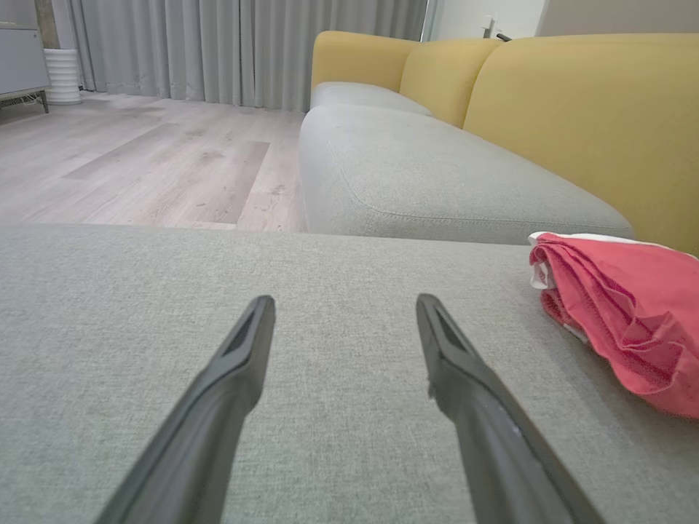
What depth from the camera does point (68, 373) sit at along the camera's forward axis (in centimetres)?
16.6

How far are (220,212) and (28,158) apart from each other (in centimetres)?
99.2

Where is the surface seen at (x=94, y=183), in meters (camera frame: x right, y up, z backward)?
(-0.953, 0.296, -1.304)

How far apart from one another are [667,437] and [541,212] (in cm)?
48.4

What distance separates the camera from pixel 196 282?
0.25 m

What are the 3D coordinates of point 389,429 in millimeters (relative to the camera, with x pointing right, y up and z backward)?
(18, -76, -159)

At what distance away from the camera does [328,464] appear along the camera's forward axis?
0.14 meters

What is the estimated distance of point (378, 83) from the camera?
98.19 inches

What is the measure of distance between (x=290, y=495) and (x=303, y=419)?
3.3cm

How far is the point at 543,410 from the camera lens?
0.583ft

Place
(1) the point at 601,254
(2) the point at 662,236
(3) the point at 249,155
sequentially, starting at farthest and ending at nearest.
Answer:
(3) the point at 249,155 → (2) the point at 662,236 → (1) the point at 601,254

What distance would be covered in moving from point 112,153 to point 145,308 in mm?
1798

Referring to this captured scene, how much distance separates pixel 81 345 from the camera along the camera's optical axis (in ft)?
0.60

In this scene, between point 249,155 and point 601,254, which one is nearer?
point 601,254

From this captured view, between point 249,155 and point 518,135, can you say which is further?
point 249,155

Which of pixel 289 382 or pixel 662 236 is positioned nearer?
pixel 289 382

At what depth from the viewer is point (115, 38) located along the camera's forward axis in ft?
9.46

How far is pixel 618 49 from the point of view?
0.80 meters

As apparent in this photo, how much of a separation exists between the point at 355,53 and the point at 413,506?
274.4cm

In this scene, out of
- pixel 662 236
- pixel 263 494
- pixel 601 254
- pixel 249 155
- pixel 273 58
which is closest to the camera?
pixel 263 494

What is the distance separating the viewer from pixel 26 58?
1.95 metres

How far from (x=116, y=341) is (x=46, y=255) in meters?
0.14

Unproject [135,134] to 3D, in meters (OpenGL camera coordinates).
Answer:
(-1.197, 0.715, -1.971)
